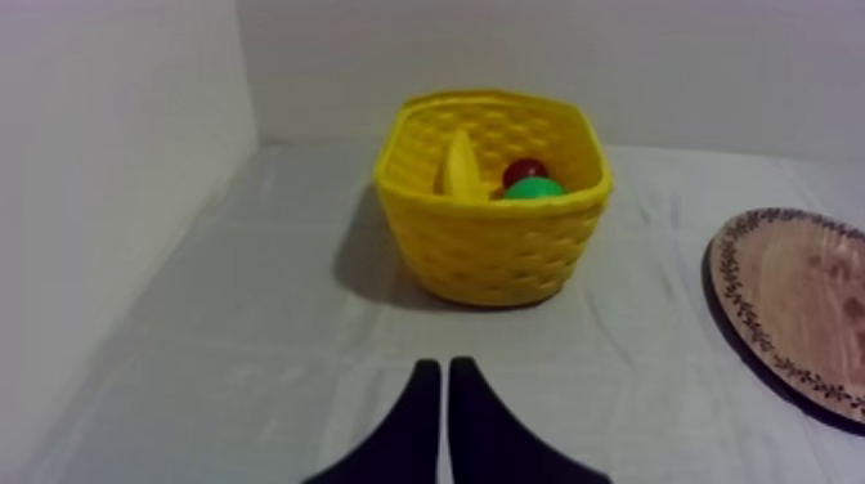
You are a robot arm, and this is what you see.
Report the point-to-point distance between the banana near column 460, row 165 and the yellow basket near column 496, row 245. (Unit: cm)
They're about 18.8 centimetres apart.
Estimate depth: the yellow basket. (Unit: cm)
I'd say 34.8 centimetres.
Is the yellow basket more than 9 centimetres wide, edge to edge?
yes
